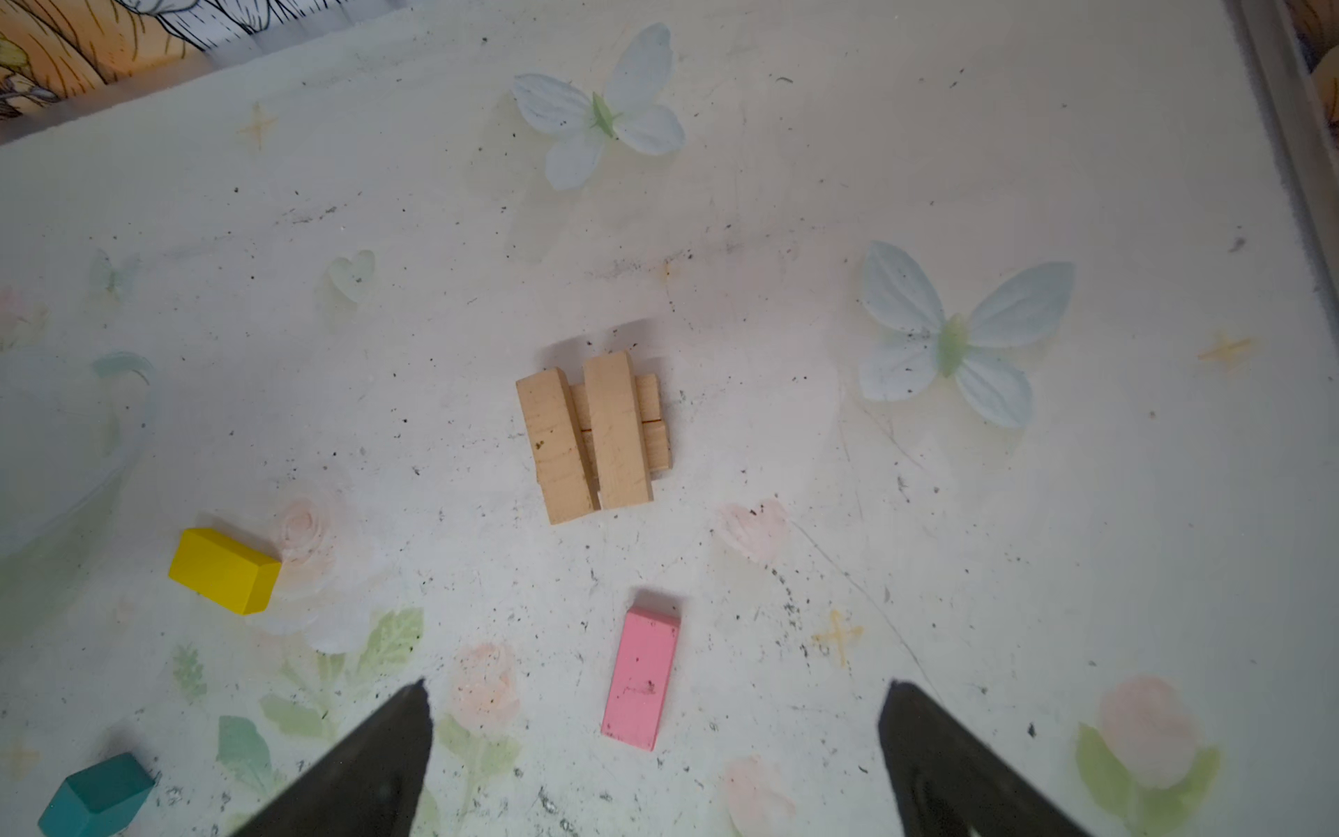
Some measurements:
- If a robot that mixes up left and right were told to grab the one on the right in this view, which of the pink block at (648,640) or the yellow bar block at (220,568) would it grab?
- The yellow bar block.
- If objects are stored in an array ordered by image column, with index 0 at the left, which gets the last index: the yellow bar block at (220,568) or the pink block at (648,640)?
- The pink block.
